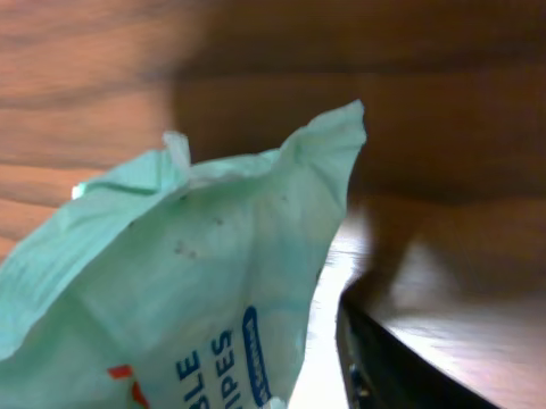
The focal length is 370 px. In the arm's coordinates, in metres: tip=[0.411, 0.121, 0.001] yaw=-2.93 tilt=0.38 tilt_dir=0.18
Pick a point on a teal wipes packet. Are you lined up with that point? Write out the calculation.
Teal wipes packet: at (139, 310)
Going straight down, the gripper lands at: (248, 305)
Error right in the image ~ -0.005 m
Error up in the image ~ 0.029 m
Image right, in the arm's axes = (cos(yaw), sin(yaw)) = (cos(-2.93), sin(-2.93)) = (-0.978, -0.210)
Image up, in the arm's axes = (-sin(yaw), cos(yaw)) = (0.210, -0.978)
Move = error right * image right + error up * image up = -0.005 * (-0.978, -0.210) + 0.029 * (0.210, -0.978) = (0.011, -0.027) m
Goal = tip + move = (0.411, 0.121) + (0.011, -0.027) = (0.422, 0.094) m
Distance to move = sqrt(0.011**2 + (-0.027)**2) = 0.029 m
Lined up (within 0.02 m)? 0.029 >= 0.02, so no
